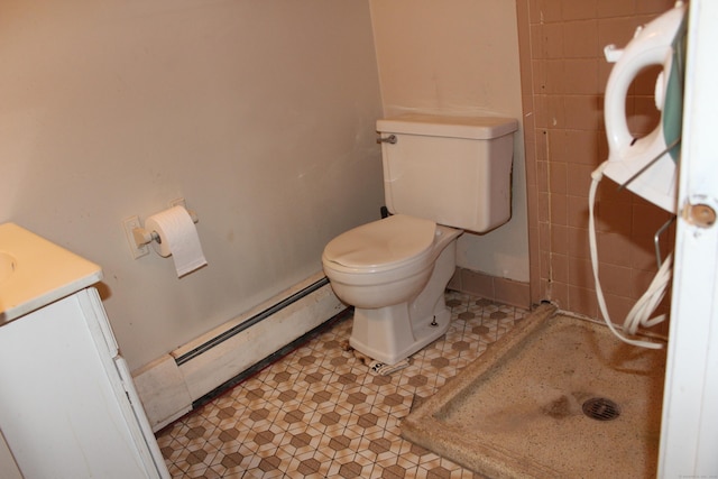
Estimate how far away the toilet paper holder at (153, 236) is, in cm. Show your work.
Edge pixels: (135, 243), (193, 212)
True span ≈ 20.3 cm
Apparent span = √((193 − 135)² + (243 − 212)²) = 66 px
Focal length ≈ 600 px
Depth = focal length × true span ÷ apparent span = 600 × 20.3 ÷ 66 = 184.5 cm
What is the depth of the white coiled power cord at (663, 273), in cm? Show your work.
Edge pixels: (605, 162), (617, 339)
True span ≈ 23.6 cm
Apparent span = √((617 − 605)² + (339 − 162)²) = 177 px
Depth = focal length × true span ÷ apparent span = 600 × 23.6 ÷ 177 = 80.0 cm
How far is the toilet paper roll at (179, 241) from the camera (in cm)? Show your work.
Edge pixels: (161, 211), (193, 271)
True span ≈ 21.2 cm
Apparent span = √((193 − 161)² + (271 − 211)²) = 68 px
Depth = focal length × true span ÷ apparent span = 600 × 21.2 ÷ 68 = 187.1 cm
